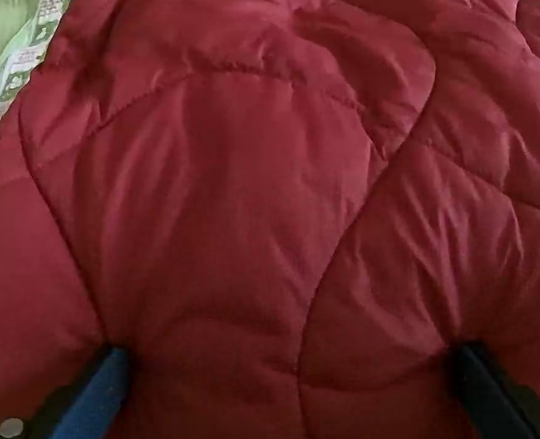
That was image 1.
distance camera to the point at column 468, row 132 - 0.10 m.
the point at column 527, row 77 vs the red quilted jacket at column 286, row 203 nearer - The red quilted jacket at column 286, row 203.
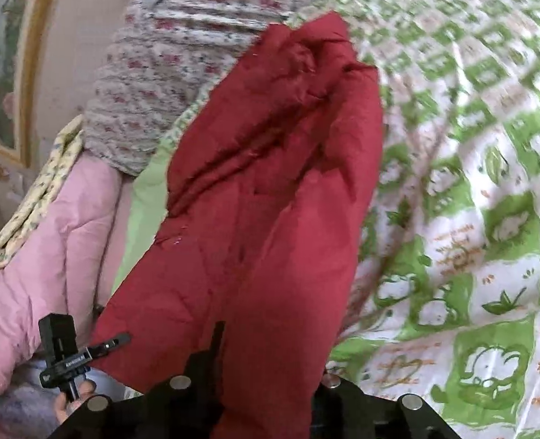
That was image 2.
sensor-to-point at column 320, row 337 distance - 0.09 m.
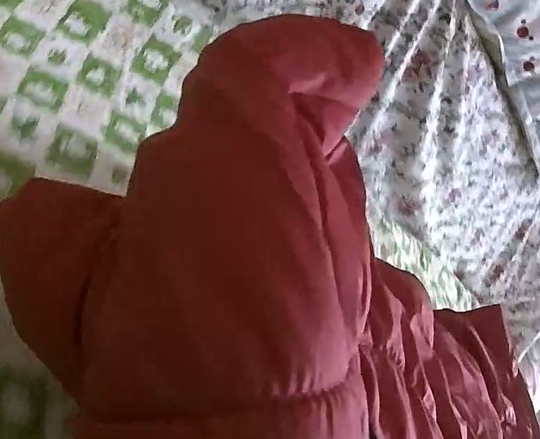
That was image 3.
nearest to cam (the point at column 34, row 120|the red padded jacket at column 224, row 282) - The red padded jacket at column 224, row 282.
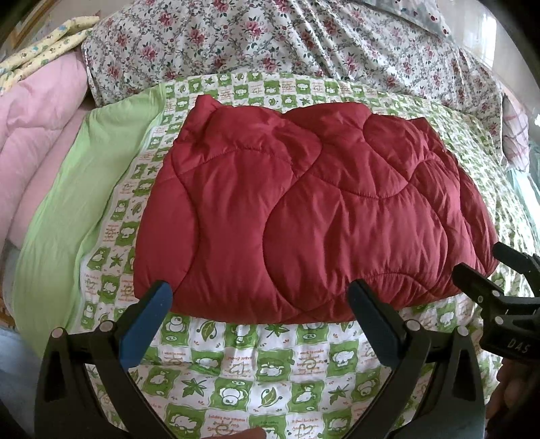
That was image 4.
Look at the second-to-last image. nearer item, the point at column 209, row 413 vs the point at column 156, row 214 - The point at column 209, row 413.
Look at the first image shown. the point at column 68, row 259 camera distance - 0.10 m.
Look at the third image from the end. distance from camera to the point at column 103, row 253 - 0.84 m.
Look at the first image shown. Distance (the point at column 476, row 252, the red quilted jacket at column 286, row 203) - 0.05 m.
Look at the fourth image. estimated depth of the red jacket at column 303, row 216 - 0.18 m.
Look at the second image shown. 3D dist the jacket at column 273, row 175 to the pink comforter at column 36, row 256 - 0.77 m.
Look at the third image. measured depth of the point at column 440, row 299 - 0.75 m.
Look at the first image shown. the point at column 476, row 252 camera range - 0.09 m.
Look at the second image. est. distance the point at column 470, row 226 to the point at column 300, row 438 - 0.14 m.
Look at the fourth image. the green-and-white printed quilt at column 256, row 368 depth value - 0.19 m.
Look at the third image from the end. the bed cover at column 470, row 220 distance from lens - 0.13 m.
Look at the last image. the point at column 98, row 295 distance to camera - 0.23 m.
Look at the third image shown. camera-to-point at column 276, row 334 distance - 0.08 m.
